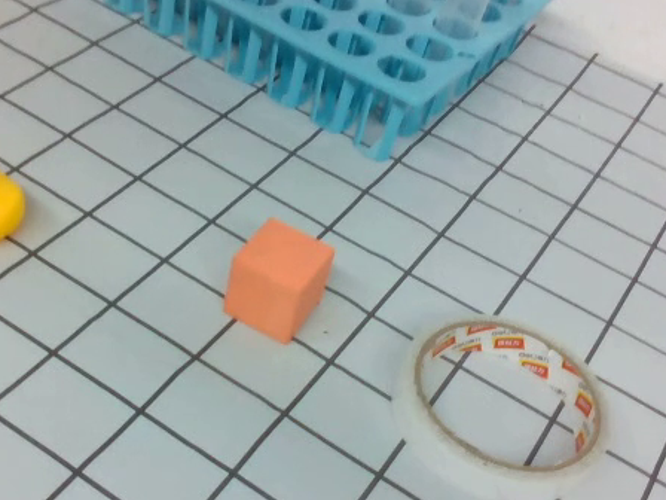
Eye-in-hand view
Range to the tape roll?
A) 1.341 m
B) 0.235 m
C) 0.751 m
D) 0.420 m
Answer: D) 0.420 m
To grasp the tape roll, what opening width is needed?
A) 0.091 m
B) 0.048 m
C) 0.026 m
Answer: A) 0.091 m
